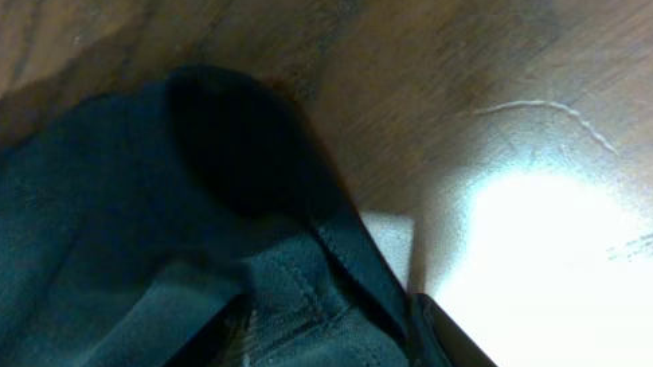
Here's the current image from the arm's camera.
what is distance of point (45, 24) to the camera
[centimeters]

approximately 7.7 centimeters

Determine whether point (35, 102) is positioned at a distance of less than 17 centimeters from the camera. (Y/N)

Y

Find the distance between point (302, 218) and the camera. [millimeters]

approximately 87 millimeters

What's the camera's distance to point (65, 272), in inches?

approximately 3.9 inches

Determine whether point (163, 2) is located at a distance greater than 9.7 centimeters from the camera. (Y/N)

N

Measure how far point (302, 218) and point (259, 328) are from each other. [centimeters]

approximately 2.9 centimeters

